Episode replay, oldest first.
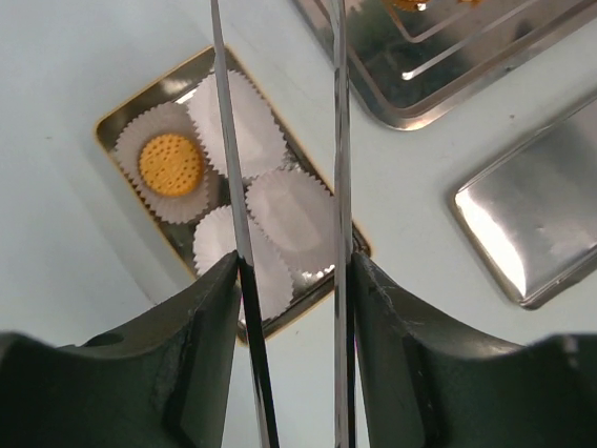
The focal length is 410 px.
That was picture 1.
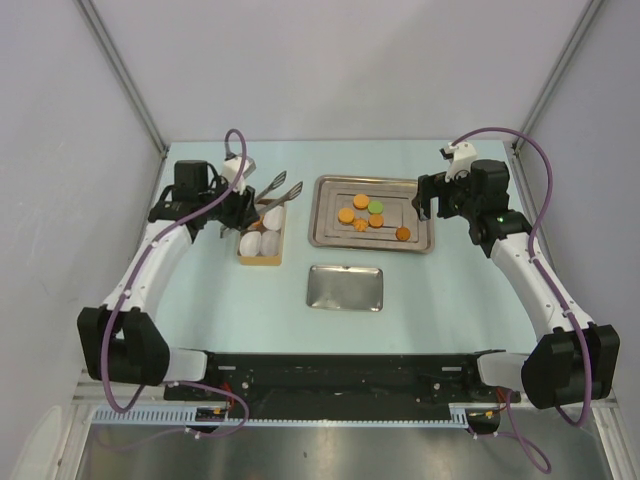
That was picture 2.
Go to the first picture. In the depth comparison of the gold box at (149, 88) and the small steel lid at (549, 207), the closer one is the gold box.
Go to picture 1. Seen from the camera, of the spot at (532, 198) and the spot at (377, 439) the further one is the spot at (532, 198).
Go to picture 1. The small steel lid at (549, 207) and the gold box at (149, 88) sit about 33 cm from each other.
